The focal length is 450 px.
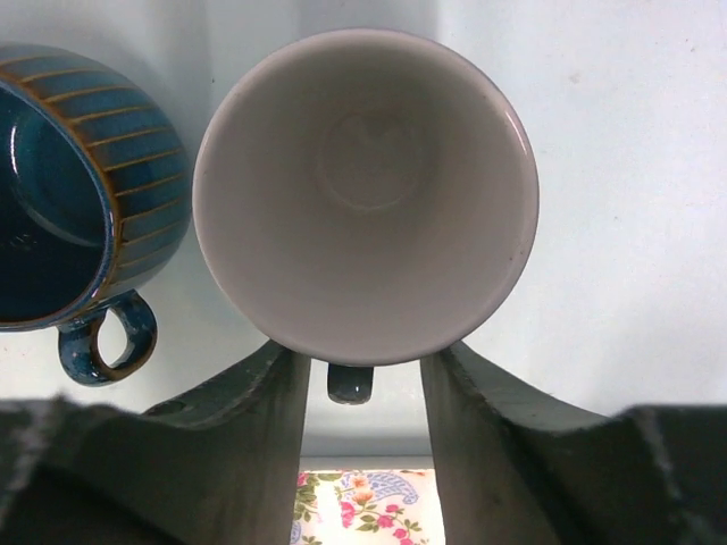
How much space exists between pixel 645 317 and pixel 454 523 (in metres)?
0.145

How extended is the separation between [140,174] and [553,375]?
0.184 metres

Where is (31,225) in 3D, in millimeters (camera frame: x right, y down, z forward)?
(-127, -19, 166)

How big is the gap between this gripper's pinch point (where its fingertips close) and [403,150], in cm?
6.1

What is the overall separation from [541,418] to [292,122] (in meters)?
0.085

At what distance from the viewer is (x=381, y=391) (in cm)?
20.7

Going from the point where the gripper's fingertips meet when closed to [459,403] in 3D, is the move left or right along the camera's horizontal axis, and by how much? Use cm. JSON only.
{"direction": "right", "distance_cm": 1.9}

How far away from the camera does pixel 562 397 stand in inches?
8.13

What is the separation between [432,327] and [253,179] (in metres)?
0.052

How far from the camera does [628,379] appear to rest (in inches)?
7.98

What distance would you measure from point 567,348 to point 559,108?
0.335 feet

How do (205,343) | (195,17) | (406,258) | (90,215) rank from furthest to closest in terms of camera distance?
(205,343) → (90,215) → (195,17) → (406,258)

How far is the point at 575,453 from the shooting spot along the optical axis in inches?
1.80

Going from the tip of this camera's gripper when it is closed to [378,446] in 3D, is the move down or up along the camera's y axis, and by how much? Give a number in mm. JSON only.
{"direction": "down", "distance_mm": 67}

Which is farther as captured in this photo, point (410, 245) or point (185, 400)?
point (410, 245)

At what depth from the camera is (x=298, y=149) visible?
126 mm

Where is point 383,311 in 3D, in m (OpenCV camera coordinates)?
(0.003, 0.009, 0.104)

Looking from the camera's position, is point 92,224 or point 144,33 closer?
point 144,33

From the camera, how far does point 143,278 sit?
0.143 metres

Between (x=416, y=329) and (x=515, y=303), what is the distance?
10.7cm

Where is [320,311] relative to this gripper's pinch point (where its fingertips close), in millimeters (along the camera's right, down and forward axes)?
(-10, -8, -47)

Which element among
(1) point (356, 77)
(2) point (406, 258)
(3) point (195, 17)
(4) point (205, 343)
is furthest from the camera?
(4) point (205, 343)

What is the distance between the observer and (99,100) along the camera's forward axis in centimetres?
12.1

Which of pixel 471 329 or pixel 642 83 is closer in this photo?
pixel 471 329

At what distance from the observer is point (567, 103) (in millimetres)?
162

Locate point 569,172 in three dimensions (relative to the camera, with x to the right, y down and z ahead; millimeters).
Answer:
(78, -40, 170)

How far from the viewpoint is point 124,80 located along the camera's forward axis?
5.52 inches
